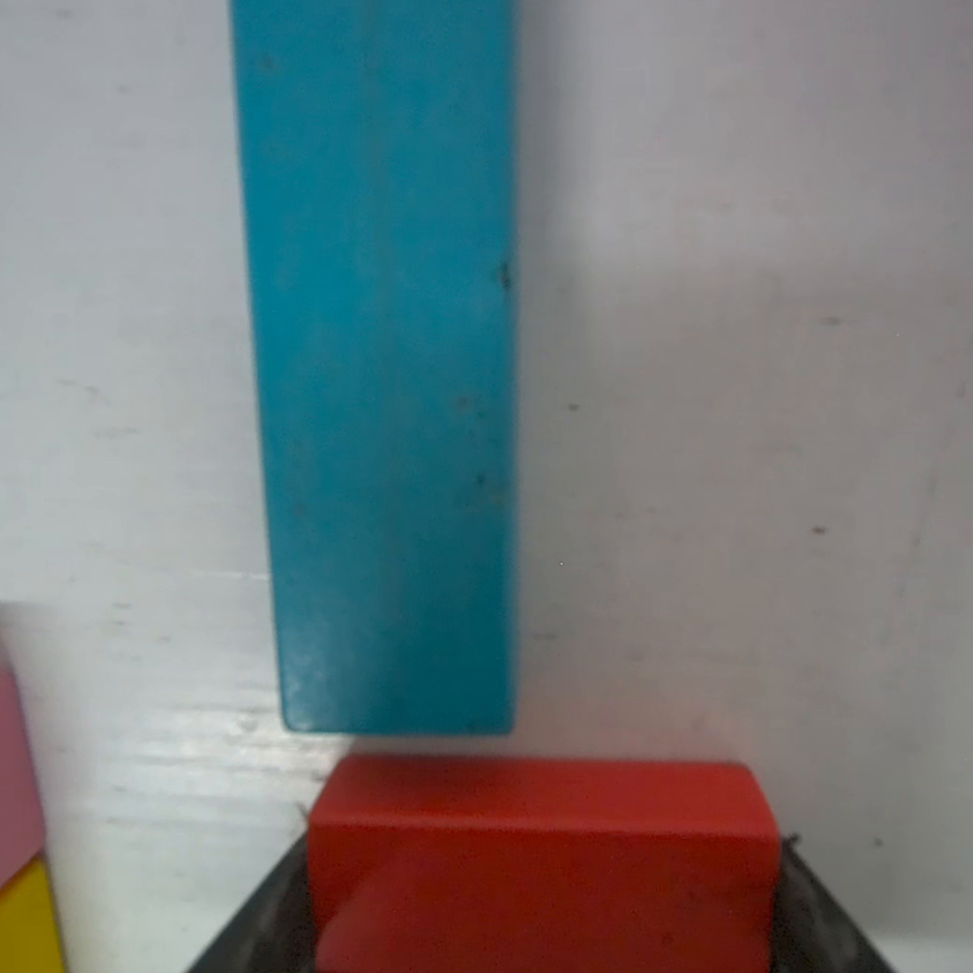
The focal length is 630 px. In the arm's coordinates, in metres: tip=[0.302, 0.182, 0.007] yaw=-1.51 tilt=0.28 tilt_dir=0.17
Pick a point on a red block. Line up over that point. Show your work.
Red block: at (542, 881)
Spot straight below the gripper: (524, 869)
Gap right in the picture ≈ 0.003 m
Gap up in the picture ≈ 0.012 m
Picture right, in the arm's axes = (cos(yaw), sin(yaw)) = (cos(-1.51), sin(-1.51)) = (0.061, -0.998)
Picture up, in the arm's axes = (-sin(yaw), cos(yaw)) = (0.998, 0.061)
Move = gap right × picture right + gap up × picture up = 0.003 × (0.061, -0.998) + 0.012 × (0.998, 0.061) = (0.012, -0.002) m
New position = tip + move = (0.302, 0.182) + (0.012, -0.002) = (0.314, 0.180) m
Length of the move = √(0.012² + (-0.002)²) = 0.012 m
Lined up before moving (within 0.02 m)? 0.012 < 0.02, so yes
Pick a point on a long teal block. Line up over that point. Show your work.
Long teal block: at (385, 336)
Spot straight below the gripper: (524, 869)
Gap right in the picture ≈ -0.015 m
Gap up in the picture ≈ 0.072 m
Picture right, in the arm's axes = (cos(yaw), sin(yaw)) = (cos(-1.51), sin(-1.51)) = (0.061, -0.998)
Picture up, in the arm's axes = (-sin(yaw), cos(yaw)) = (0.998, 0.061)
Move = gap right × picture right + gap up × picture up = -0.015 × (0.061, -0.998) + 0.072 × (0.998, 0.061) = (0.071, 0.019) m
New position = tip + move = (0.302, 0.182) + (0.071, 0.019) = (0.373, 0.201) m
Length of the move = √(0.071² + 0.019²) = 0.073 m
Lined up before moving (within 0.02 m)? 0.073 ≥ 0.02, so no
